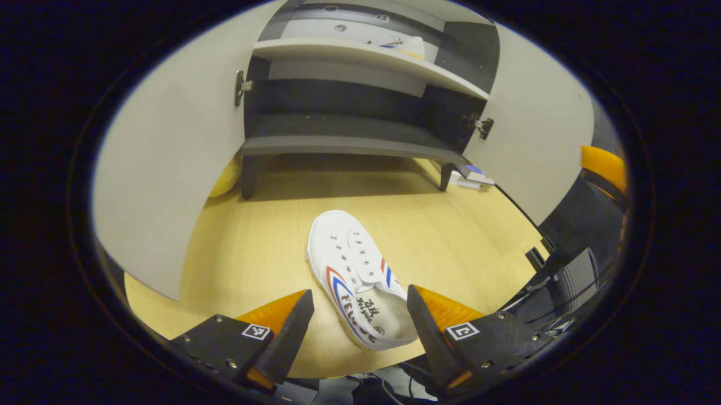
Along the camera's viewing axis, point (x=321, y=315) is 18.1 cm out.
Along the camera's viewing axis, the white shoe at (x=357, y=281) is 20.1 cm out.
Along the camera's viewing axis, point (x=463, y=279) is 25.2 cm out.
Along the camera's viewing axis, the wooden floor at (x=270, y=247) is 23.5 cm out.
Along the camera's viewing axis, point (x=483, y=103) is 28.4 cm out.
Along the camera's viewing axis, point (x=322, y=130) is 29.3 cm out.
